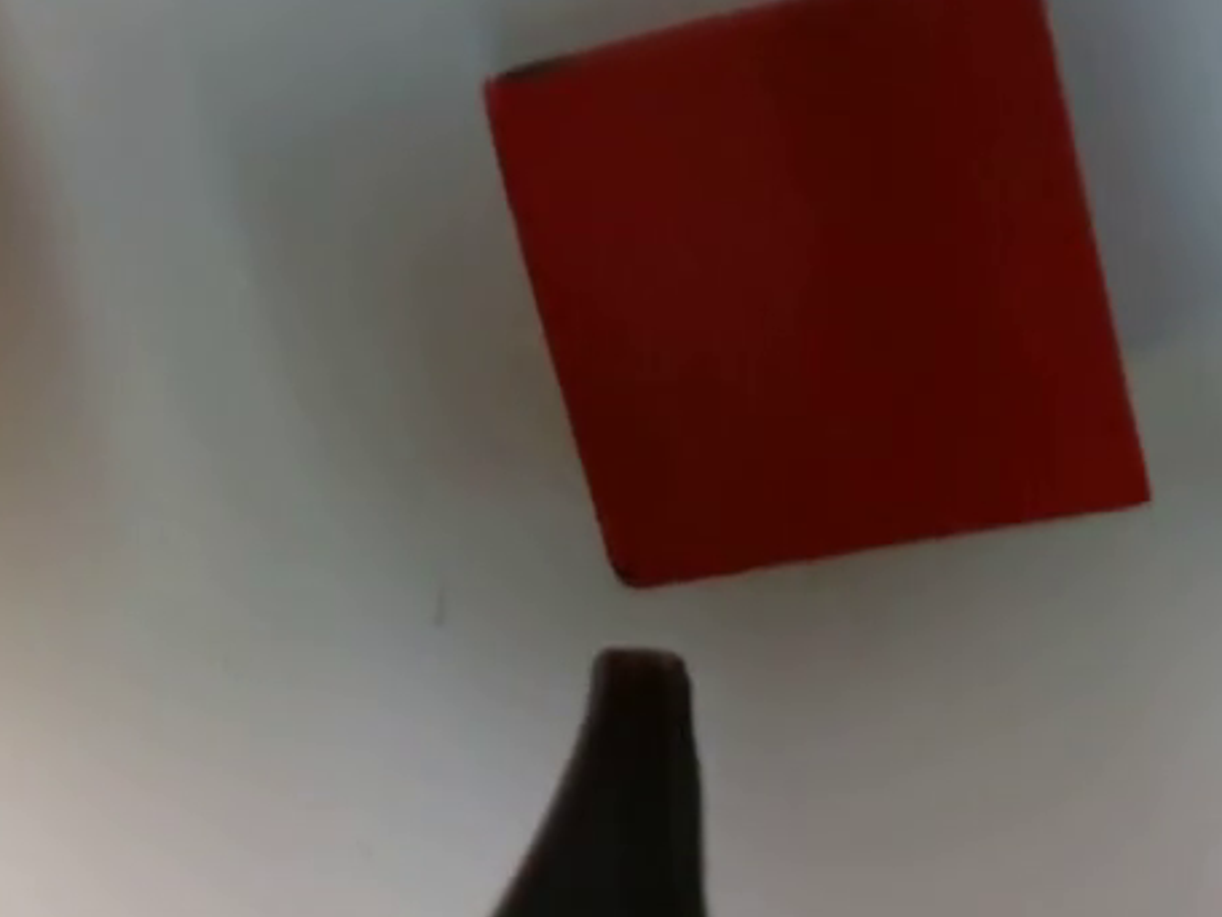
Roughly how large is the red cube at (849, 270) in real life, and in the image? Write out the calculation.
Physical span ≈ 4.8 cm
Endpoints: (546, 338), (1085, 218)
Span in pixels = √((1085 - 546)² + (338 - 218)²) = 552 px
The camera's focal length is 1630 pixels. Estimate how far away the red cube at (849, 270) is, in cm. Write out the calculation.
Depth = focal length × physical span / span in pixels = 1630 × 4.8 / 552 = 14.2 cm
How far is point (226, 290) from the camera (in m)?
0.213
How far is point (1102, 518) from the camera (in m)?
0.192
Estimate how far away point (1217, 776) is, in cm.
19.5
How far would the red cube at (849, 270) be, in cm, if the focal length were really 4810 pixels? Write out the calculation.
Depth = focal length × physical span / span in pixels = 4810 × 4.8 / 552 = 41.8 cm
